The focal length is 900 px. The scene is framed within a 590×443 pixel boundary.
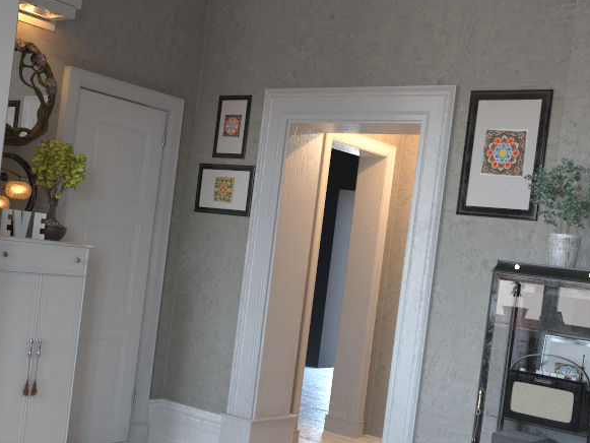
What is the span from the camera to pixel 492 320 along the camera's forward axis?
4071 mm

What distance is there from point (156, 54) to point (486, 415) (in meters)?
3.19

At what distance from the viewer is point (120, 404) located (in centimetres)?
578

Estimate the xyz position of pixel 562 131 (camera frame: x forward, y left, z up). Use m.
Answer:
(4.41, -1.29, 0.43)

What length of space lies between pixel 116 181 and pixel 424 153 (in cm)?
193

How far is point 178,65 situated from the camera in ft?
19.7

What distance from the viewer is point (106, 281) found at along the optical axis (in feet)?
18.4

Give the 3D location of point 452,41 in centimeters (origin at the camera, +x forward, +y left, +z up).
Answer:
(505, -87, 99)

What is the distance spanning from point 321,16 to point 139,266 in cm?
196

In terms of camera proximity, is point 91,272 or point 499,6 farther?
point 91,272

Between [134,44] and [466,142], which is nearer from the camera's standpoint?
[466,142]

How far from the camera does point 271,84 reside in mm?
5796

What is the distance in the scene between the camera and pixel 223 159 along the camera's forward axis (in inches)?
235

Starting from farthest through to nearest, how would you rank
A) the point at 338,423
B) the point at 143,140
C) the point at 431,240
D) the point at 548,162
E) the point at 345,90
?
the point at 338,423
the point at 143,140
the point at 345,90
the point at 431,240
the point at 548,162

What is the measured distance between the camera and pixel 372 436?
7133 mm

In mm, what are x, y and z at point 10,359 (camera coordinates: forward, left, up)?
(4615, 1478, -715)

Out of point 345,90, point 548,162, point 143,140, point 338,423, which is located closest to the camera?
point 548,162

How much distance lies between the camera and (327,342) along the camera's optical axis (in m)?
11.2

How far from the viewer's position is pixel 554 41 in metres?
4.69

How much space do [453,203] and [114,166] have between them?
6.92 ft

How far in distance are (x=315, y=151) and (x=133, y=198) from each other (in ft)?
4.00

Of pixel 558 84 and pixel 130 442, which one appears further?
pixel 130 442

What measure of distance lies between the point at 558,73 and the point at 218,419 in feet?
9.62
